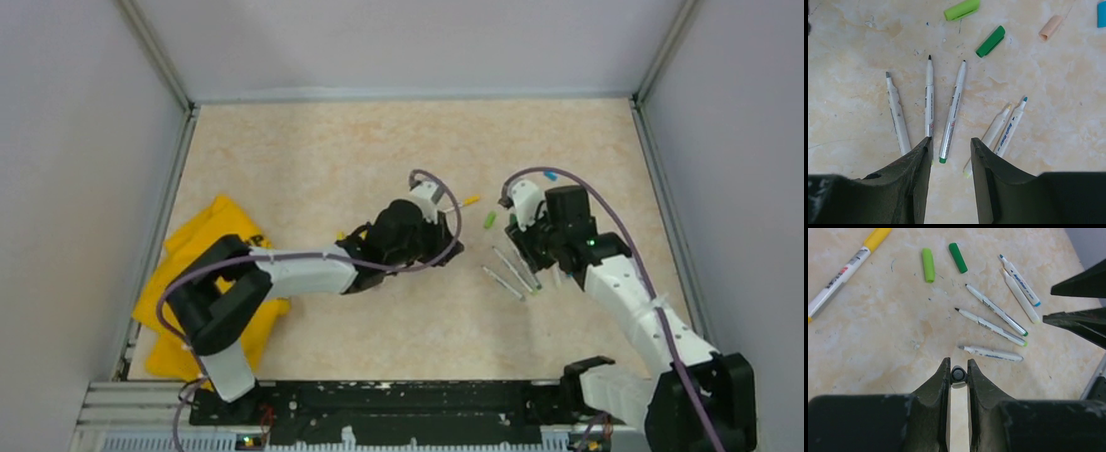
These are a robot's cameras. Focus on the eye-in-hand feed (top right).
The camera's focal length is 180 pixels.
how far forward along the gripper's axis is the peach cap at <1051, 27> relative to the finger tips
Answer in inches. approximately 5.8 inches
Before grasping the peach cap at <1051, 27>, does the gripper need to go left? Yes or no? no
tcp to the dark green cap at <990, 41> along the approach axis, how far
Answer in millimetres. approximately 123 millimetres
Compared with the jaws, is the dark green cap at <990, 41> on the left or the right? right
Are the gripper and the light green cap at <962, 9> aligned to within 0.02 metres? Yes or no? no
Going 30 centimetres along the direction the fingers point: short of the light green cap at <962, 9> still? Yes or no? no
